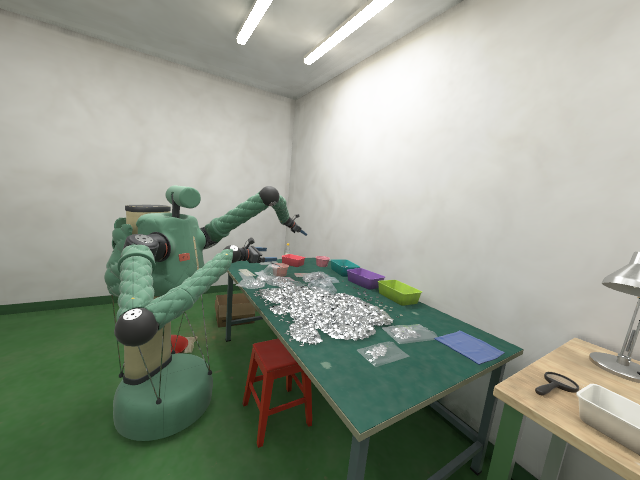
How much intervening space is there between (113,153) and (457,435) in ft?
12.663

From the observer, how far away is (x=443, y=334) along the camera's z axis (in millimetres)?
1378

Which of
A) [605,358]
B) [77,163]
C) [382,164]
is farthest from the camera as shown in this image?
[77,163]

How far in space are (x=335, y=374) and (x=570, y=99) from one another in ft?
5.321

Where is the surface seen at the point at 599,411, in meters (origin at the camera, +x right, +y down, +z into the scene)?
(0.701, 0.430, 0.654)

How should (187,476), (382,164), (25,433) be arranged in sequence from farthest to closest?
1. (382,164)
2. (25,433)
3. (187,476)

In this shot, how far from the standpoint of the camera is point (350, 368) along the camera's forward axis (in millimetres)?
1026

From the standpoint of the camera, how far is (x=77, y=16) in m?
2.185

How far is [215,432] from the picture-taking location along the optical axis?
1516mm

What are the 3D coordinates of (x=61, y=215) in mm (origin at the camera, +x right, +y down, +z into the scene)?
(-2581, -245, 2603)

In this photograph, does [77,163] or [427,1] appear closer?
[427,1]

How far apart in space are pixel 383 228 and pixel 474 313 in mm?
928

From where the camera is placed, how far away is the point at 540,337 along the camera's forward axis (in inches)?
51.70

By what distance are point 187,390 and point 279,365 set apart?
0.577 meters

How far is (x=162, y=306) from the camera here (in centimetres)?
87.2

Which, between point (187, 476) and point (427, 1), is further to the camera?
point (427, 1)

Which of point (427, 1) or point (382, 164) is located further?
point (382, 164)

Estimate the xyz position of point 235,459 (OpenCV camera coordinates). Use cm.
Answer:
(-44.6, 115.8, 137.5)

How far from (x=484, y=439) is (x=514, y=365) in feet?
1.377

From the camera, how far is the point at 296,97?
3.522m

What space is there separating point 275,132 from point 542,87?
2.926 m

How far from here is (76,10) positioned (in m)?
2.106

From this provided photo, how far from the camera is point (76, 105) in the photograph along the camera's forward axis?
2514mm
